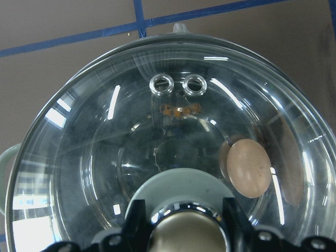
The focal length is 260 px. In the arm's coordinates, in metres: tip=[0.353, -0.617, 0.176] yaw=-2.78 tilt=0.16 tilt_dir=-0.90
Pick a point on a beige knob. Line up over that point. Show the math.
Beige knob: pixel (186, 231)
Where the gripper would land: (182, 212)
Offset right in the image: about 0.001 m
Offset up in the image: about 0.001 m
Image right, in the arm's axes = (cos(yaw), sin(yaw)) = (cos(-2.78), sin(-2.78)) = (-0.935, -0.354)
Image up, in the arm's axes = (-sin(yaw), cos(yaw)) = (0.354, -0.935)
Move = offset right * image right + offset up * image up = 0.001 * (-0.935, -0.354) + 0.001 * (0.354, -0.935) = (-0.001, -0.001) m
New position = tip + move = (0.353, -0.617) + (-0.001, -0.001) = (0.352, -0.618) m
Length of the move = sqrt((-0.001)^2 + (-0.001)^2) = 0.001 m
Lined up already (within 0.02 m)? 0.001 < 0.02, so yes
